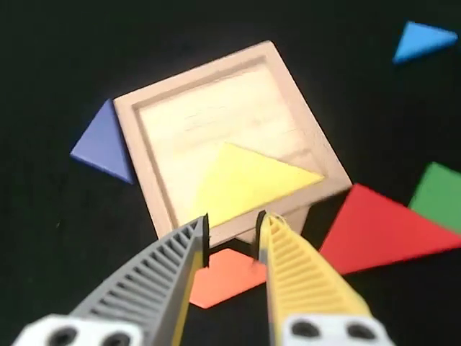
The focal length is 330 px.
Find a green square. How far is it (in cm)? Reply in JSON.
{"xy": [439, 197], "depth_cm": 19.4}
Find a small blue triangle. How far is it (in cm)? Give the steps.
Location: (424, 37)
Opposite edges: (416, 23), (426, 53)
Apparent size = √((426 - 416)² + (53 - 23)²) = 32 px
True size ≈ 2.3 cm
Depth = focal length × true size / apparent size = 330 × 2.3 / 32 = 23.7 cm
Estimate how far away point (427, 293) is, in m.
0.183
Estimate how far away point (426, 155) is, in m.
0.210
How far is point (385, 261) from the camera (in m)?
0.186
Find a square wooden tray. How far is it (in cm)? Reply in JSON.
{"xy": [202, 80], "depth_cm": 23.7}
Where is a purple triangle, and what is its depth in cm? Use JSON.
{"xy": [103, 143], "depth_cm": 22.0}
